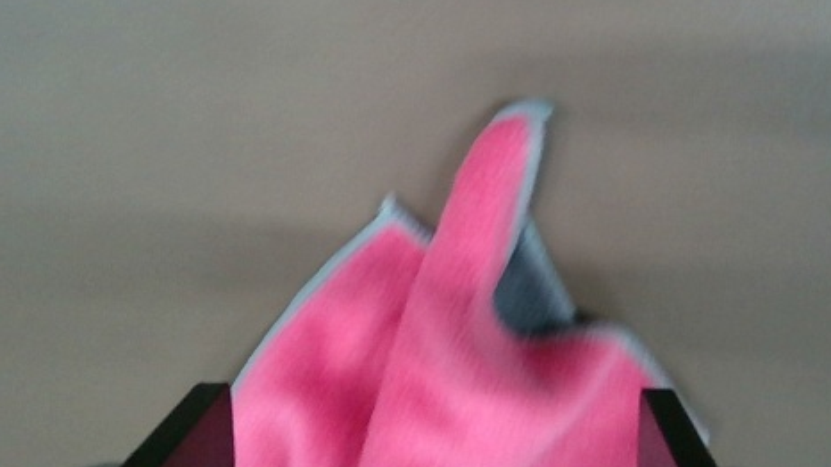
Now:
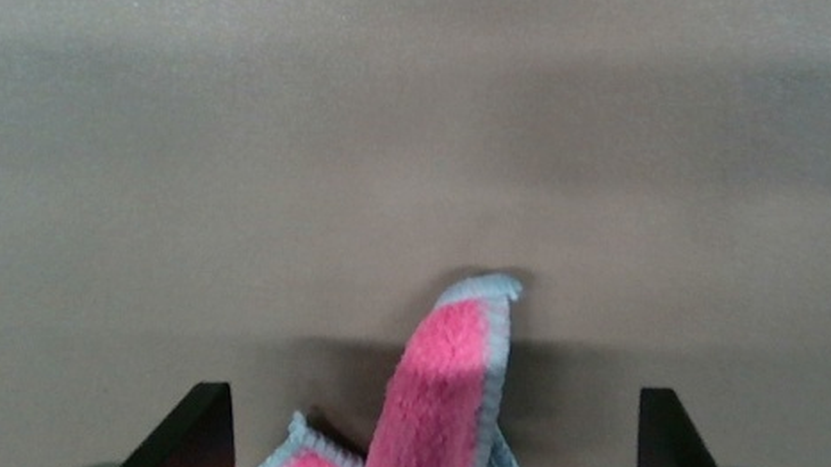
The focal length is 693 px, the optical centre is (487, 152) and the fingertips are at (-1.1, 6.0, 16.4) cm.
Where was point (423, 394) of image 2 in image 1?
[484, 175]
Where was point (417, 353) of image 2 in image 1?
[478, 153]
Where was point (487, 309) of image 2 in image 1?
[529, 123]
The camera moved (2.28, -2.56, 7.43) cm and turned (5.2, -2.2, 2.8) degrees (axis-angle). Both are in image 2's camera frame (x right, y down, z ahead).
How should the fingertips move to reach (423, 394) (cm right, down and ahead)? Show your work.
Match in image 1: (484, 175)
Lens distortion: small
Corrected for the turn = (484, 175) rotated by (-5.2, 2.2, -2.8) degrees = (513, 238)
Parallax in y = 238 - 394 = -156 px
Pixels from centre = 238 - 152 = 86 px
Depth = (focal length · move down - pixels from centre · move ahead) / parallax = (693 · (-2.56) - 86 · 7.43) / (-156) = (-1774.08 - 638.98) / (-156) = -2413.06 / (-156) = 15.5 cm
Right of the camera = (x - centre x) · depth / focal length = (423 - 487) · 15.5 / 693 = -1.4 cm
Down from the camera = (y - centre y) · depth / focal length = (394 - 152) · 15.5 / 693 = 5.4 cm
From the fingertips = (right, down, depth) - fingertips = (-1.4, 5.4, 15.5) - (-1.1, 6.0, 16.4) = (-0.3, -0.6, -0.9) cm
Is that point where the fingertips would close? yes
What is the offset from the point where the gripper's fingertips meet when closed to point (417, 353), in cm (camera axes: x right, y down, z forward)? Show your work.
Match in image 1: (478, 153)
Lens distortion: small
Corrected for the turn = (478, 153) rotated by (-5.2, 2.2, -2.8) degrees = (506, 216)
Parallax in y = 216 - 353 = -137 px
Pixels from centre = 216 - 152 = 64 px
Depth = (focal length · move down - pixels from centre · move ahead) / parallax = (693 · (-2.56) - 64 · 7.43) / (-137) = (-1774.08 - 475.52) / (-137) = -2249.6 / (-137) = 16.4 cm
Right of the camera = (x - centre x) · depth / focal length = (417 - 487) · 16.4 / 693 = -1.7 cm
Down from the camera = (y - centre y) · depth / focal length = (353 - 152) · 16.4 / 693 = 4.8 cm
From the fingertips = (right, down, depth) - fingertips = (-1.7, 4.8, 16.4) - (-1.1, 6.0, 16.4) = (-0.6, -1.2, 0.0) cm
Is that point where the fingertips would close? maybe
